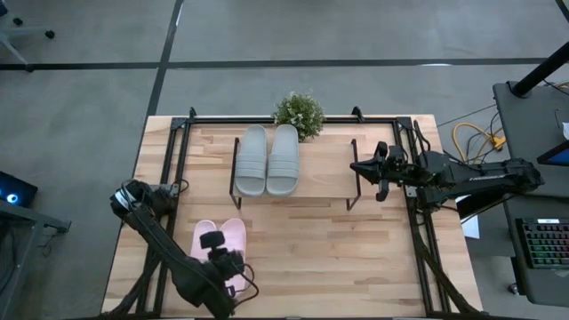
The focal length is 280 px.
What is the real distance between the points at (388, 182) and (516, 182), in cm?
37.1
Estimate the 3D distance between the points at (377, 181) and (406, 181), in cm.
7.5
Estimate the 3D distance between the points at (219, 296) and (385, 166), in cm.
54.1
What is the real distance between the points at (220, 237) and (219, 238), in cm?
0.3
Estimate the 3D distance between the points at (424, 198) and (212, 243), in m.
0.668
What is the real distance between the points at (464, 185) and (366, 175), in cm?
33.5
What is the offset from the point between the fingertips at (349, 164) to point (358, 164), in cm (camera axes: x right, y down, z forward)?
2.3, -0.3, -0.6
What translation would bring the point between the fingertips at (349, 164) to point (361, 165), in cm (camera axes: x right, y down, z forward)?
2.8, 0.2, -1.5
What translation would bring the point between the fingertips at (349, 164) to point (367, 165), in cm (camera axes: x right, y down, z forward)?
4.4, 0.2, -1.9
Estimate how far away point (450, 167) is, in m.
0.746
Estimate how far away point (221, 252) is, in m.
0.794
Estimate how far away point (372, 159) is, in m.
0.778
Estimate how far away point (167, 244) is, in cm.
60.7
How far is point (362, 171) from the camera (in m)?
0.774
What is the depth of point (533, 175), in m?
0.763
